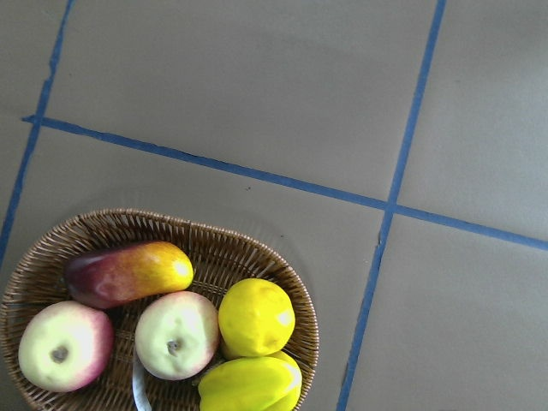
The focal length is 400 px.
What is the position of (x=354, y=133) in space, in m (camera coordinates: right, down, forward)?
(0.089, -0.080, 0.444)

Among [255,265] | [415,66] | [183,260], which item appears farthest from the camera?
[415,66]

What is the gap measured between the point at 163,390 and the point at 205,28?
1.296 feet

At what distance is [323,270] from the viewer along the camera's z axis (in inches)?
17.30

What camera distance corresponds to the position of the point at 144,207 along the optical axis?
1.422 ft

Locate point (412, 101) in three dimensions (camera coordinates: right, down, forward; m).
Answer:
(0.155, -0.116, 0.447)

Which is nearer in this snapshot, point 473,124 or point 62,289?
point 62,289

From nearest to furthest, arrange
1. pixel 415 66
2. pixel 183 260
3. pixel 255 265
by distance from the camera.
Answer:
1. pixel 183 260
2. pixel 255 265
3. pixel 415 66

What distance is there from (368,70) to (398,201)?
0.15 metres

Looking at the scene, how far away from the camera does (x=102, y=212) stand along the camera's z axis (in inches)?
15.16

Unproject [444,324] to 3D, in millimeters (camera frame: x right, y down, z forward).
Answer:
(190, 134, 443)

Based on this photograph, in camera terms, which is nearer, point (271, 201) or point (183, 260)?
point (183, 260)

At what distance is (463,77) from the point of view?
44.9 cm

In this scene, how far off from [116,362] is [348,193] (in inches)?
12.09

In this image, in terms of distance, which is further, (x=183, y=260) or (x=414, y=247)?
(x=414, y=247)

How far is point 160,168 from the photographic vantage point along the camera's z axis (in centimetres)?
43.6

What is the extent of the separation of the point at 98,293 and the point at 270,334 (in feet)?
0.54

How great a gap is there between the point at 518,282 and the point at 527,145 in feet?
0.51

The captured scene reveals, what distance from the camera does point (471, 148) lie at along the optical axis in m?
0.45

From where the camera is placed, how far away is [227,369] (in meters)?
0.37

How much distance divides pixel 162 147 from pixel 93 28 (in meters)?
0.15

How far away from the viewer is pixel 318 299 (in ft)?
1.44

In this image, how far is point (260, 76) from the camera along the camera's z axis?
0.44 m
